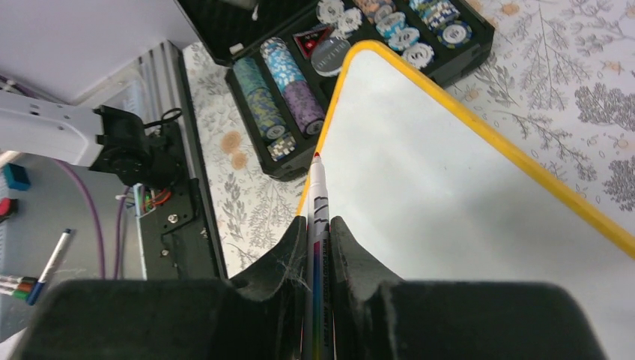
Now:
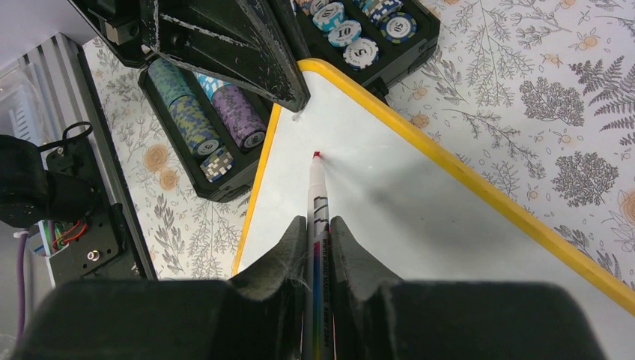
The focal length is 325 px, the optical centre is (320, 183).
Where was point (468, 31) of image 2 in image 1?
[525, 40]
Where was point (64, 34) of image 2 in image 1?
[170, 40]
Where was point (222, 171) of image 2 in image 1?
[286, 152]
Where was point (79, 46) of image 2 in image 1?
[180, 50]
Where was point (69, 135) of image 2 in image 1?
[165, 117]
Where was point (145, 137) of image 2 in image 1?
[223, 125]
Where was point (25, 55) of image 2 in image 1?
[139, 57]
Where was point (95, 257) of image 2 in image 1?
[174, 220]
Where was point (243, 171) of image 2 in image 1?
[303, 153]
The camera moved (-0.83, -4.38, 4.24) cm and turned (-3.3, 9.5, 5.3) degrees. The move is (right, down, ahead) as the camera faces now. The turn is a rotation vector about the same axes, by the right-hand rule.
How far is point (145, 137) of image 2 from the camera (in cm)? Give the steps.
In image 1: (223, 125)
Lens distortion: small
With the camera's turn undone = (223, 125) rotated by (3.3, -9.5, -5.3) degrees = (153, 113)
Parallax in y = 113 - 137 = -24 px
Pixels from centre = 113 - 183 = -70 px
Depth = (focal length * move down - pixels from centre * move ahead) / parallax = (325 * (-4.38) - (-70) * 4.24) / (-24) = (-1423.5 - (-296.8)) / (-24) = -1126.7 / (-24) = 46.9 cm
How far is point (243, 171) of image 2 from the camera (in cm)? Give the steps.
In image 1: (303, 153)
Lens distortion: small
With the camera's turn undone = (303, 153) rotated by (3.3, -9.5, -5.3) degrees = (244, 137)
Parallax in y = 137 - 171 = -34 px
Pixels from centre = 137 - 183 = -46 px
Depth = (focal length * move down - pixels from centre * move ahead) / parallax = (325 * (-4.38) - (-46) * 4.24) / (-34) = (-1423.5 - (-195.04)) / (-34) = -1228.46 / (-34) = 36.1 cm
